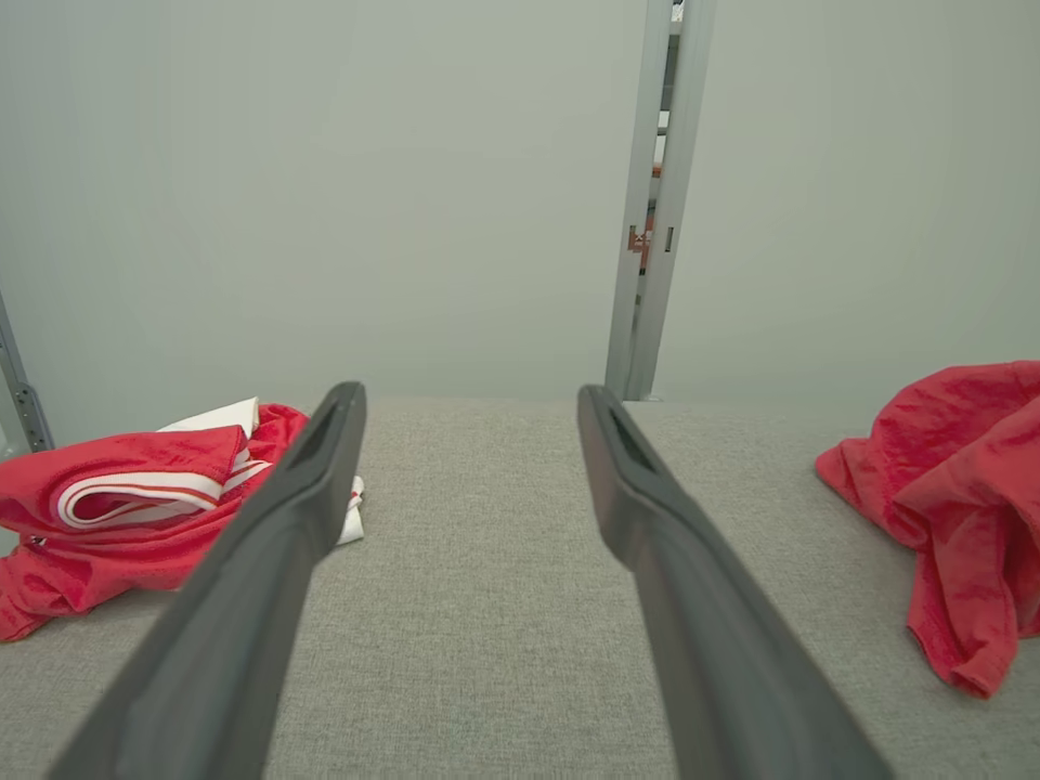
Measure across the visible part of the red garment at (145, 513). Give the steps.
True span ~ 8.8 cm
Opposite edges: (129, 435), (162, 588)
Span in the image = sqrt((162 - 129)**2 + (588 - 435)**2) = 157 px
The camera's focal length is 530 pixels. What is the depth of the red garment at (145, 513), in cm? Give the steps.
Distance from the camera = focal length * true span / span in the image = 530 * 8.8 / 157 = 29.7 cm
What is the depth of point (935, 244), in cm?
71.2
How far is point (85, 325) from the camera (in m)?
0.82
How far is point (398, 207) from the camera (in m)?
0.73
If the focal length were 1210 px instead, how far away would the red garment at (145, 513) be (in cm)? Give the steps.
Distance from the camera = focal length * true span / span in the image = 1210 * 8.8 / 157 = 67.8 cm
